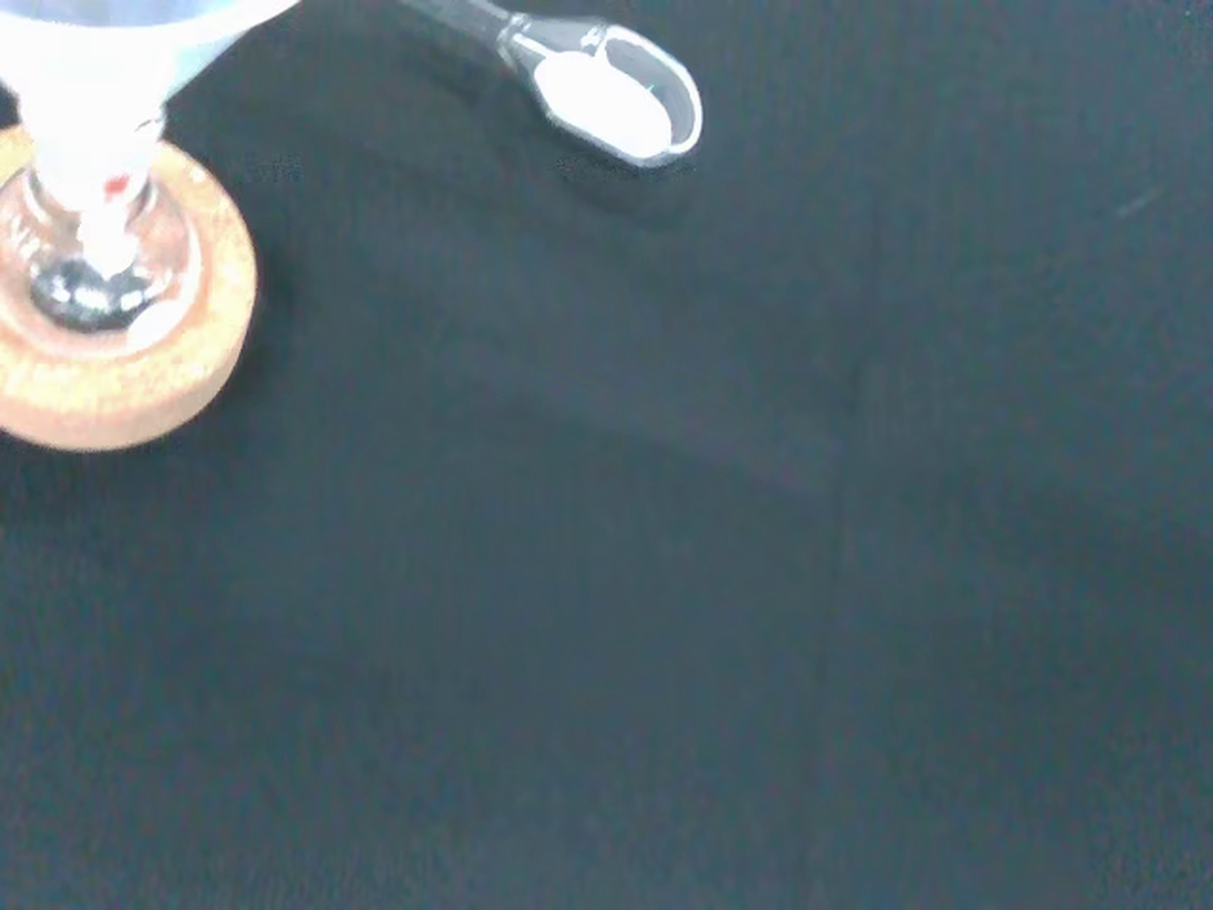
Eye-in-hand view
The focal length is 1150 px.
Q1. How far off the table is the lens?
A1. 321 millimeters

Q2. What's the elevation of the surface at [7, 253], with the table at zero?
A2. 30 millimeters

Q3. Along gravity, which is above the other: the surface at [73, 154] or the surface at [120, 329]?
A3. the surface at [73, 154]

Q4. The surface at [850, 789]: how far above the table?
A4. 0 millimeters

